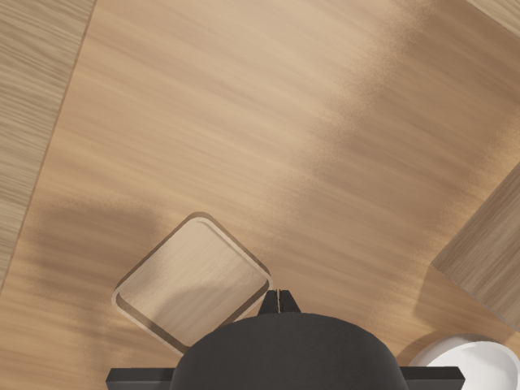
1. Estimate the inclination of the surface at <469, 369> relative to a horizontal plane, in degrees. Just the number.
22
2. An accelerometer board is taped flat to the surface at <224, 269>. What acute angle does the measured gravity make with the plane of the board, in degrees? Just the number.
90
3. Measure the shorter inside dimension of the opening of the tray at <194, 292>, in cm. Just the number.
6.2
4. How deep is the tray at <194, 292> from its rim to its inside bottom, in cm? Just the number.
0.8
